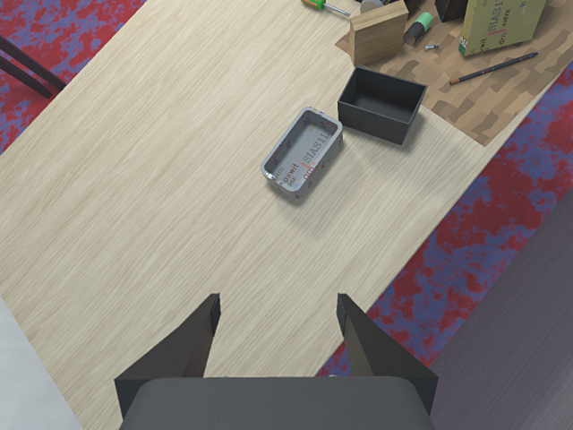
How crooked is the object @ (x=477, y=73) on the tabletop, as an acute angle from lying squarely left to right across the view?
15 degrees.
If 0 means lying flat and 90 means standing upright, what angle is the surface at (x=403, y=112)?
2 degrees.
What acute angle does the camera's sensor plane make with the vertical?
72 degrees.
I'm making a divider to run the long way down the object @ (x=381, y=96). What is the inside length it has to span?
111 mm.
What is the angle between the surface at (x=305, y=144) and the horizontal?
0 degrees.
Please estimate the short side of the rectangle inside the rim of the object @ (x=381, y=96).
66 mm.
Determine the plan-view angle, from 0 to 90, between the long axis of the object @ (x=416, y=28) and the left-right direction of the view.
49 degrees.
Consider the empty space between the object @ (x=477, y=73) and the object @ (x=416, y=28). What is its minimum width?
97 mm.
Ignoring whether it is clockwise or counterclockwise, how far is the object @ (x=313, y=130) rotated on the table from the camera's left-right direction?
53 degrees.
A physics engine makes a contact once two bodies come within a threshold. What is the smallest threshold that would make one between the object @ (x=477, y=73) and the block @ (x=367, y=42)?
108 mm.
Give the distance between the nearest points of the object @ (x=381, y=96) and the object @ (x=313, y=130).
16 mm.
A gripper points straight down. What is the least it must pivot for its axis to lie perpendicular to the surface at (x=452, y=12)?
90 degrees.
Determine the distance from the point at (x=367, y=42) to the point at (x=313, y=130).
171 mm.
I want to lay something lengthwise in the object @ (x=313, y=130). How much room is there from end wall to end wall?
129 mm.
